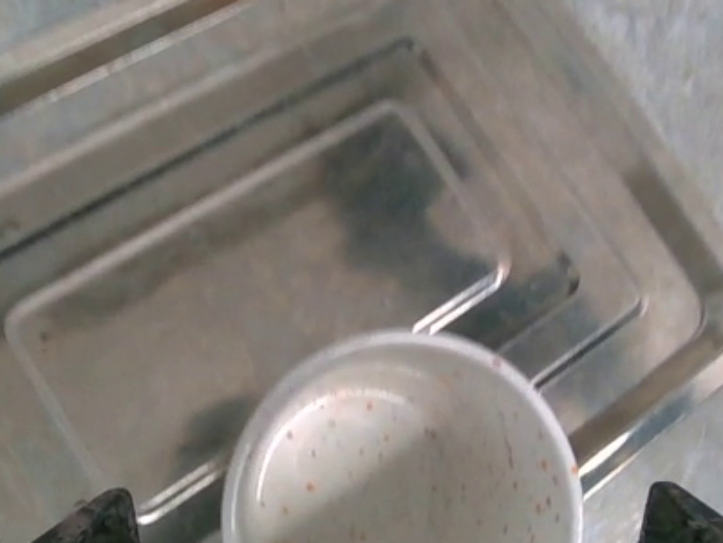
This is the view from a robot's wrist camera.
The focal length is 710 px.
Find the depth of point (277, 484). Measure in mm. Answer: 246
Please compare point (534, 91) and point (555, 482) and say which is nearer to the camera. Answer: point (555, 482)
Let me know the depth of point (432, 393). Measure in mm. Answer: 245
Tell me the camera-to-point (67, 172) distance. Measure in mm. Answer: 270
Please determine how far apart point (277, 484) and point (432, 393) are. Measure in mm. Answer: 63
